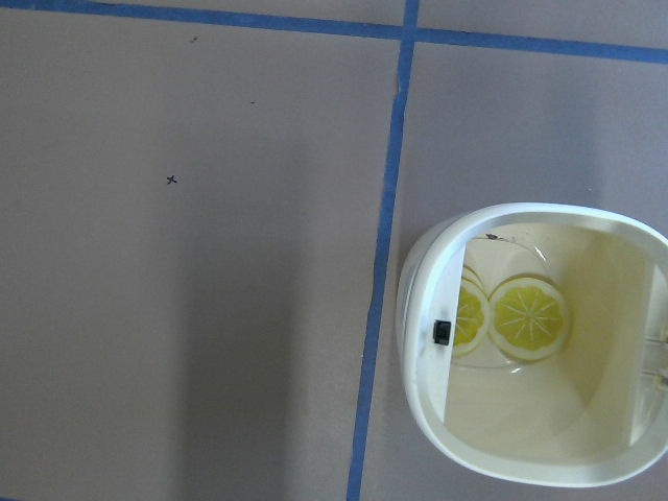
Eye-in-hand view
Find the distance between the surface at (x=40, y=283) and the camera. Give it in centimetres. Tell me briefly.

It's 38.0 cm away.

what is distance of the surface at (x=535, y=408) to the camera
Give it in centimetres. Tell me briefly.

It's roughly 33.3 cm from the lens.

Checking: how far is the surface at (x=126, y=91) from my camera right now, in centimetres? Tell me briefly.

That's 36.8 cm.

